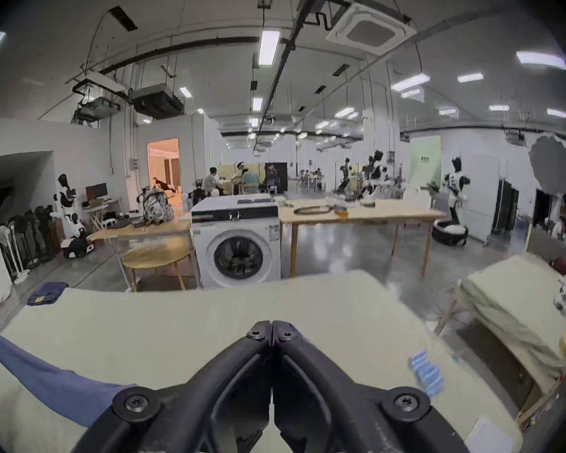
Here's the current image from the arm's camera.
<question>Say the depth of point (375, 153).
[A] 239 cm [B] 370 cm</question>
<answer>[B] 370 cm</answer>
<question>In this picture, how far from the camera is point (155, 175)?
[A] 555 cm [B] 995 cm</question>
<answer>[A] 555 cm</answer>
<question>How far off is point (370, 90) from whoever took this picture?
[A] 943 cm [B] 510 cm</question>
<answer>[B] 510 cm</answer>
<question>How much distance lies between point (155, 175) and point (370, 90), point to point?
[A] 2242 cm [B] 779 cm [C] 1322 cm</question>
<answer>[B] 779 cm</answer>
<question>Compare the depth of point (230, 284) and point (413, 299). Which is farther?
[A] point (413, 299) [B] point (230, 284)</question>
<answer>[A] point (413, 299)</answer>
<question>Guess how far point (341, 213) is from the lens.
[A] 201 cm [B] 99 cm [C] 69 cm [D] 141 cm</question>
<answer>[D] 141 cm</answer>
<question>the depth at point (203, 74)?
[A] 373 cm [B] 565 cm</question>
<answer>[B] 565 cm</answer>
